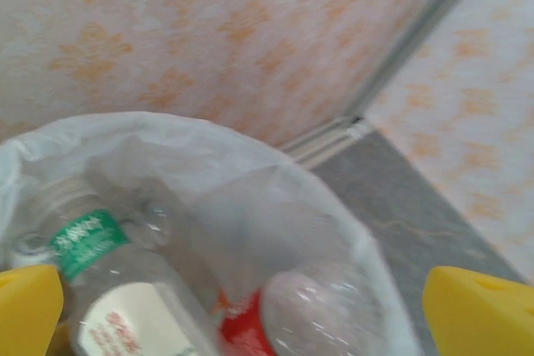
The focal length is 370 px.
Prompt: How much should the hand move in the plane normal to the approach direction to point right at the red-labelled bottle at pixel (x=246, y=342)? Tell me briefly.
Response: Go 3 millimeters to the right and 115 millimeters down.

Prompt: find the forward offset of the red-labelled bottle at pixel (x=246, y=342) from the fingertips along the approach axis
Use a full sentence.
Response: In the gripper's forward direction, the gap from the tips to the red-labelled bottle at pixel (x=246, y=342) measures 67 millimeters.

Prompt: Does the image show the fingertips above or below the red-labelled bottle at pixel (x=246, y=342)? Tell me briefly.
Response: The fingertips appear above the red-labelled bottle at pixel (x=246, y=342) in the image.

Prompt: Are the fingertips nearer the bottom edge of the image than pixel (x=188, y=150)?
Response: Yes.

